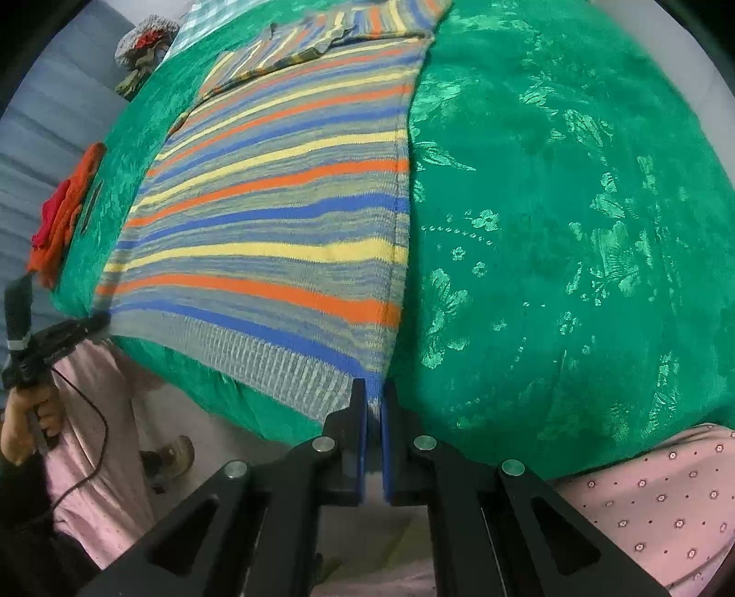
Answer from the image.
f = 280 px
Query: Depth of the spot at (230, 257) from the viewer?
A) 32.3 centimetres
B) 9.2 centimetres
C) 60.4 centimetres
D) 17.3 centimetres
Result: D)
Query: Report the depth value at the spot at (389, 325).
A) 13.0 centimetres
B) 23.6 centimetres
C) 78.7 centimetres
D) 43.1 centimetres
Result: A)
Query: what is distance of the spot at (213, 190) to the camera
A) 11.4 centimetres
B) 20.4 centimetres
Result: B)
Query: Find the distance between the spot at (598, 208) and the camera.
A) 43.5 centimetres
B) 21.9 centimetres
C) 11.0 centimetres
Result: C)
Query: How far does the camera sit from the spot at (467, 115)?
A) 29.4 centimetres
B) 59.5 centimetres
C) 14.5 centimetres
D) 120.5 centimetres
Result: C)
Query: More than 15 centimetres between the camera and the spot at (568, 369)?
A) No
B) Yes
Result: A)
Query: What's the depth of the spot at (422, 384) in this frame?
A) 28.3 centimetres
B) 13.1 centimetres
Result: B)
